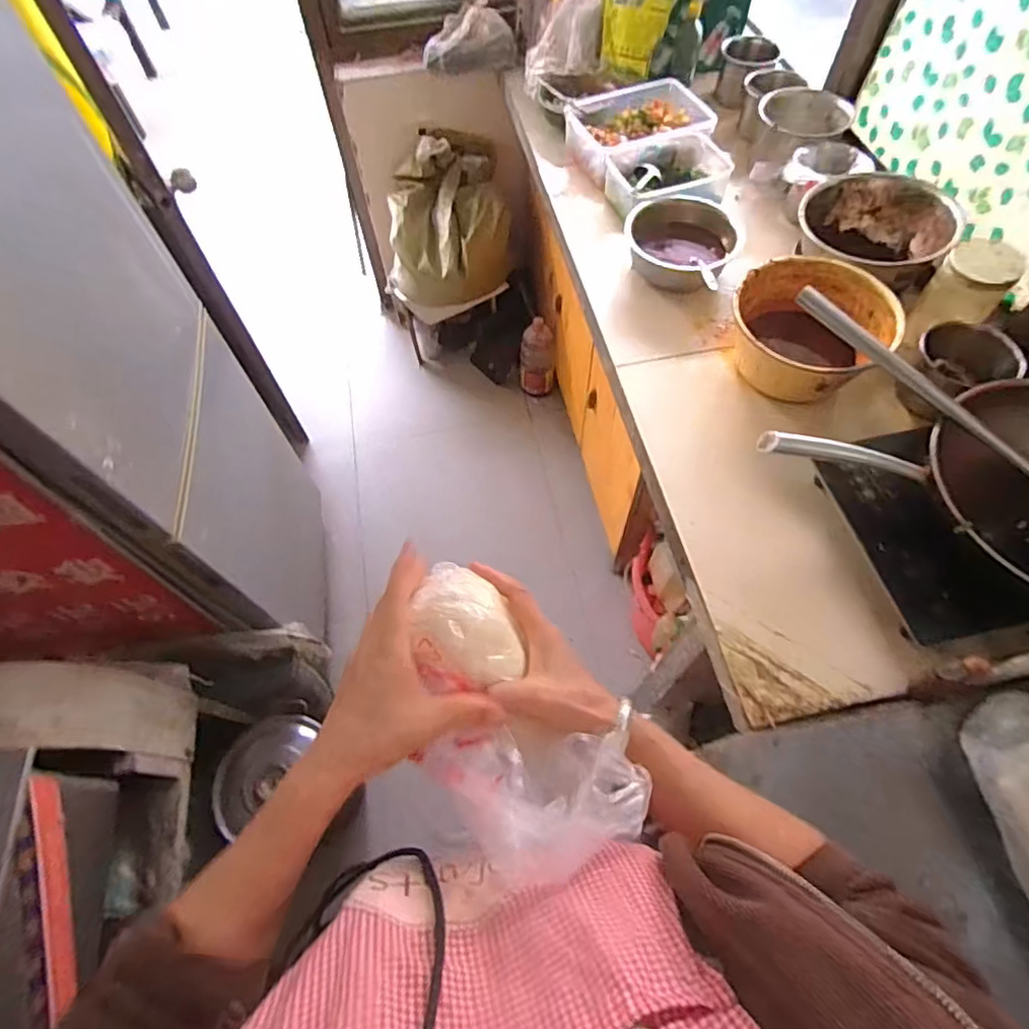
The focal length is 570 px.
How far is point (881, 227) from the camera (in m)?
0.954
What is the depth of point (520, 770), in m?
0.382
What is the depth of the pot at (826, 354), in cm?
92.5
